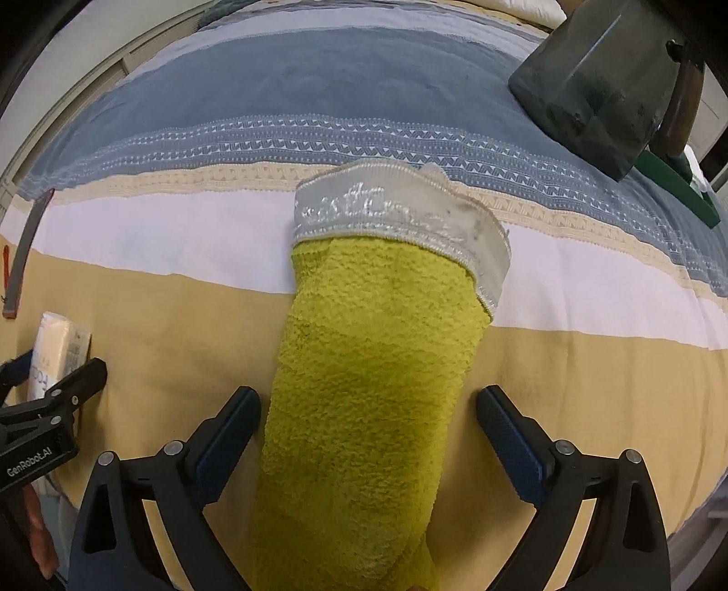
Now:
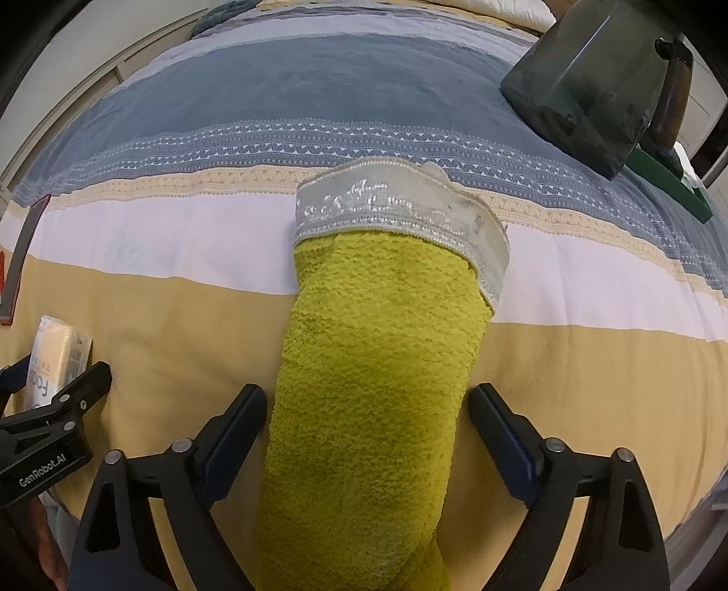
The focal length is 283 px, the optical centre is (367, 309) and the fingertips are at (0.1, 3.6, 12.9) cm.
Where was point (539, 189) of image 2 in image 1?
[544, 190]
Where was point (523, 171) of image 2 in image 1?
[529, 171]
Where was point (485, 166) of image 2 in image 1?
[489, 165]
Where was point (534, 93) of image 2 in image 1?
[543, 91]
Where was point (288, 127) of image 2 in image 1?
[291, 123]
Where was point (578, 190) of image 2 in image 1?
[584, 192]
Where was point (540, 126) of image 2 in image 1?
[548, 124]
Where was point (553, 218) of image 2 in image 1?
[557, 221]
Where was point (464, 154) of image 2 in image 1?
[468, 152]
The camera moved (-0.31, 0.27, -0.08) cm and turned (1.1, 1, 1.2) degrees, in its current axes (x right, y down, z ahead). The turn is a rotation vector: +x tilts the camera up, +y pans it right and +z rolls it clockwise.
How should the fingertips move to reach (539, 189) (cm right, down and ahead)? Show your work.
Match in image 1: (544, 190)
Lens distortion: too large to triangulate
Depth by eye ~ 14.9 cm
Right of the camera ~ 11.4 cm
Down from the camera ~ -7.9 cm
Offset = (right, down, depth) - fingertips = (11.4, -7.9, 14.9) - (0.1, 3.6, 12.9) = (11.3, -11.5, 2.0) cm
Between the fingers? no
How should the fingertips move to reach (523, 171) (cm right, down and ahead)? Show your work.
Match in image 1: (529, 171)
Lens distortion: too large to triangulate
Depth by eye ~ 15.4 cm
Right of the camera ~ 10.7 cm
Down from the camera ~ -9.4 cm
Offset = (right, down, depth) - fingertips = (10.7, -9.4, 15.4) - (0.1, 3.6, 12.9) = (10.6, -13.0, 2.5) cm
Between the fingers? no
